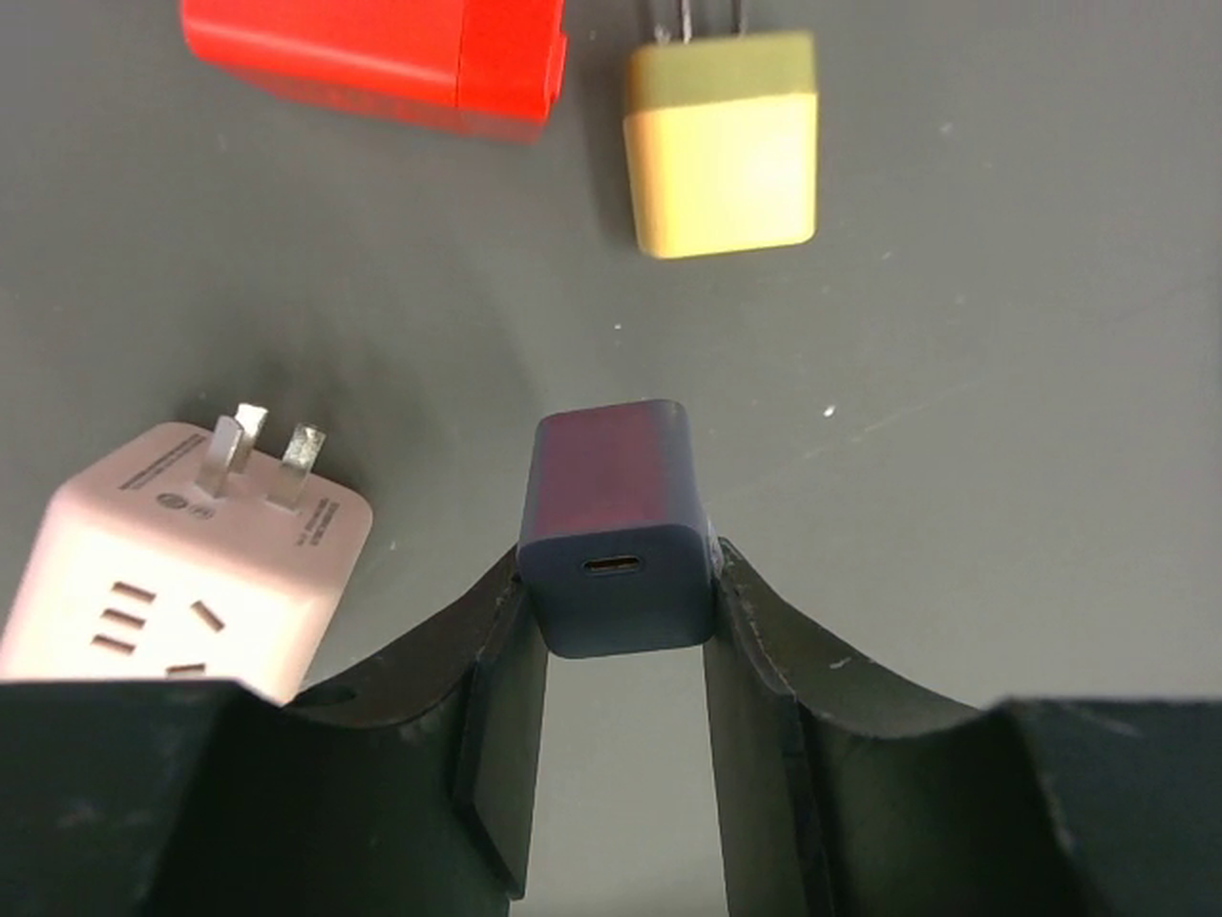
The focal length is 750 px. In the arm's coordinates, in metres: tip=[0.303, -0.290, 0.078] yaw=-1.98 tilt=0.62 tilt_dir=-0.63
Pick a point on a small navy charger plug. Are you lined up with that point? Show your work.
Small navy charger plug: at (611, 514)
Where the gripper would land if lowered vertically: (625, 555)
Error right in the picture ≈ -0.007 m
Error up in the picture ≈ 0.021 m
Picture right, in the arm's axes = (cos(yaw), sin(yaw)) = (cos(-1.98), sin(-1.98)) = (-0.398, -0.917)
Picture up, in the arm's axes = (-sin(yaw), cos(yaw)) = (0.917, -0.398)
Move = error right * picture right + error up * picture up = -0.007 * (-0.398, -0.917) + 0.021 * (0.917, -0.398) = (0.022, -0.002) m
Target = tip + move = (0.303, -0.290) + (0.022, -0.002) = (0.325, -0.292) m
Distance to move = sqrt(0.022^2 + (-0.002)^2) = 0.022 m
Lined up (within 0.02 m)? 0.022 >= 0.02, so no
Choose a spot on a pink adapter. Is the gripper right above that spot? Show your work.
Pink adapter: at (184, 564)
Where the gripper would land if lowered vertically: (625, 555)
Error right in the picture ≈ -0.087 m
Error up in the picture ≈ -0.001 m
Picture right, in the arm's axes = (cos(yaw), sin(yaw)) = (cos(-1.98), sin(-1.98)) = (-0.398, -0.917)
Picture up, in the arm's axes = (-sin(yaw), cos(yaw)) = (0.917, -0.398)
Move = error right * picture right + error up * picture up = -0.087 * (-0.398, -0.917) + (-0.001) * (0.917, -0.398) = (0.034, 0.080) m
Target = tip + move = (0.303, -0.290) + (0.034, 0.080) = (0.337, -0.210) m
Distance to move = sqrt(0.034^2 + 0.080^2) = 0.087 m
Lined up (within 0.02 m)? 0.087 >= 0.02, so no
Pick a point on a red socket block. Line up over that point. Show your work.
Red socket block: at (371, 56)
Where the gripper would land if lowered vertically: (625, 555)
Error right in the picture ≈ -0.041 m
Error up in the picture ≈ 0.089 m
Picture right, in the arm's axes = (cos(yaw), sin(yaw)) = (cos(-1.98), sin(-1.98)) = (-0.398, -0.917)
Picture up, in the arm's axes = (-sin(yaw), cos(yaw)) = (0.917, -0.398)
Move = error right * picture right + error up * picture up = -0.041 * (-0.398, -0.917) + 0.089 * (0.917, -0.398) = (0.098, 0.002) m
Target = tip + move = (0.303, -0.290) + (0.098, 0.002) = (0.401, -0.288) m
Distance to move = sqrt(0.098^2 + 0.002^2) = 0.098 m
Already lined up (within 0.02 m)? 0.098 >= 0.02, so no
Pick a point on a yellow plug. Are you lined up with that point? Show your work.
Yellow plug: at (722, 144)
Where the gripper would land if lowered vertically: (625, 555)
Error right in the picture ≈ 0.027 m
Error up in the picture ≈ 0.081 m
Picture right, in the arm's axes = (cos(yaw), sin(yaw)) = (cos(-1.98), sin(-1.98)) = (-0.398, -0.917)
Picture up, in the arm's axes = (-sin(yaw), cos(yaw)) = (0.917, -0.398)
Move = error right * picture right + error up * picture up = 0.027 * (-0.398, -0.917) + 0.081 * (0.917, -0.398) = (0.064, -0.057) m
Target = tip + move = (0.303, -0.290) + (0.064, -0.057) = (0.367, -0.347) m
Distance to move = sqrt(0.064^2 + (-0.057)^2) = 0.086 m
Lined up (within 0.02 m)? 0.086 >= 0.02, so no
